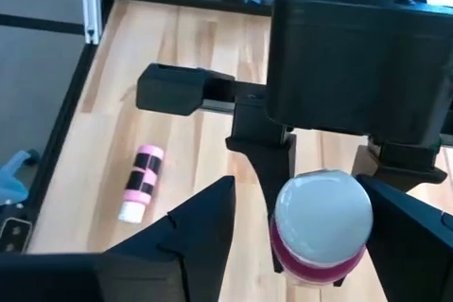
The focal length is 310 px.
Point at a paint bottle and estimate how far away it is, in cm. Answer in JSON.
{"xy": [148, 156], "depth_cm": 40.5}
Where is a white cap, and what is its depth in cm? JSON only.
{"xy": [132, 208], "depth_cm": 37.8}
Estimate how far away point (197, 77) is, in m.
0.137
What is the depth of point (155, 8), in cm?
55.9
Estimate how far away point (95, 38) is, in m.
0.505
